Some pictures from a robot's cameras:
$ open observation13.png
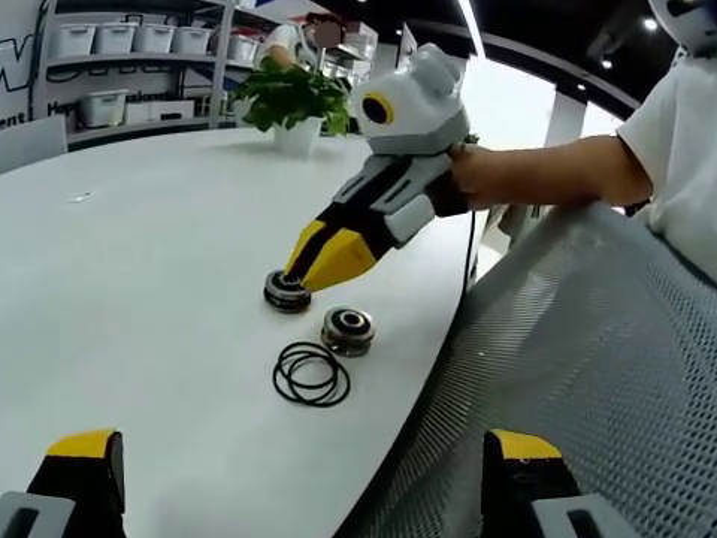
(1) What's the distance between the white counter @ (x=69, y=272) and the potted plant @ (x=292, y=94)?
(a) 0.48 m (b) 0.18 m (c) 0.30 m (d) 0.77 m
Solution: d
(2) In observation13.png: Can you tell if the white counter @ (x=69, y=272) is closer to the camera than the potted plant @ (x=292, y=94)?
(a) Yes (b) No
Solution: a
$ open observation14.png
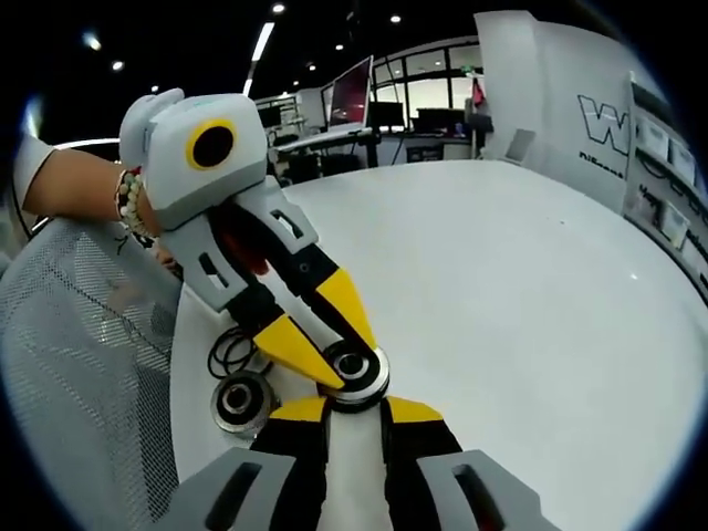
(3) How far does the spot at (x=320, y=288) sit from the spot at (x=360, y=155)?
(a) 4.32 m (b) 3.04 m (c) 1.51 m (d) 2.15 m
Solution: d
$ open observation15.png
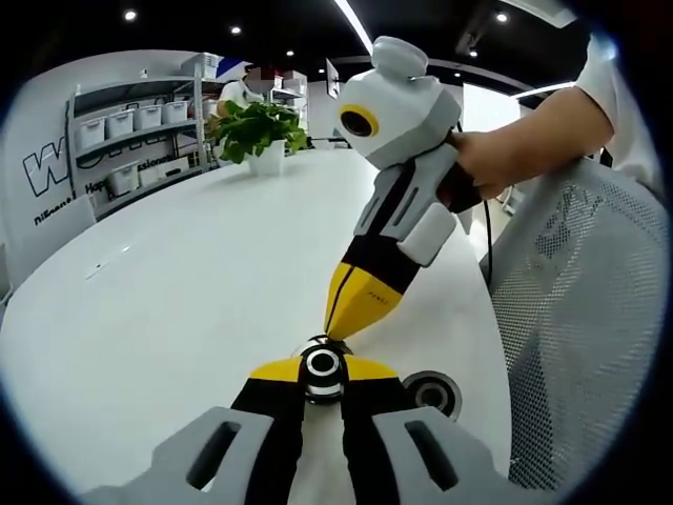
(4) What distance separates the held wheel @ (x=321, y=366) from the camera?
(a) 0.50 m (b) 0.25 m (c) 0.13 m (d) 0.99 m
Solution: c
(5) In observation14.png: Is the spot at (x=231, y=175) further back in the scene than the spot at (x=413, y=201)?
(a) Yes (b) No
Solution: b
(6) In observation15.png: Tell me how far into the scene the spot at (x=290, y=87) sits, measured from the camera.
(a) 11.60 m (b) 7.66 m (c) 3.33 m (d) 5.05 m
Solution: c
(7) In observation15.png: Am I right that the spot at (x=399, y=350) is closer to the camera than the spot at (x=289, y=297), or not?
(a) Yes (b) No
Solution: a
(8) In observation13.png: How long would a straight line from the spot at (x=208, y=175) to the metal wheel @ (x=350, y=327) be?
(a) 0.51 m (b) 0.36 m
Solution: a
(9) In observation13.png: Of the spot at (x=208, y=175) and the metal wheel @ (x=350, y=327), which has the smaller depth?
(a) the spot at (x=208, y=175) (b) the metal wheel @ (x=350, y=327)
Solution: b
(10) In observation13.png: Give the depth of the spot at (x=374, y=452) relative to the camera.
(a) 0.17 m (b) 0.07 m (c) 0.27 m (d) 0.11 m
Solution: a
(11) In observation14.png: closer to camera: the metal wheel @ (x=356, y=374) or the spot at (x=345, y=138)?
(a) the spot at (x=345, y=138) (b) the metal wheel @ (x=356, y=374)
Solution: b
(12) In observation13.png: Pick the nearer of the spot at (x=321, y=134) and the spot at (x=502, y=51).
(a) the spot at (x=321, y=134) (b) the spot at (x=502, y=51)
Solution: a
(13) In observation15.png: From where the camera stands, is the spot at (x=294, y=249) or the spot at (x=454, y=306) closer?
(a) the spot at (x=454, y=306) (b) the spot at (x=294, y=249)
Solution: a
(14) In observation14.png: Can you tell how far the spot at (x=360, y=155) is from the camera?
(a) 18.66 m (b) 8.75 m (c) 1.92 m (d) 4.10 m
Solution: c
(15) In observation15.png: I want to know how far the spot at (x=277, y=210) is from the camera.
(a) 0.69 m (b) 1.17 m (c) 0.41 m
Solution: c
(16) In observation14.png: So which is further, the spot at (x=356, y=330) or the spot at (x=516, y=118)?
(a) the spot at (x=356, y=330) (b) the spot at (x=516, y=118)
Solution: b
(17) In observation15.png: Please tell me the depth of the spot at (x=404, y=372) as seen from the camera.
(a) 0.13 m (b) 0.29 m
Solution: a
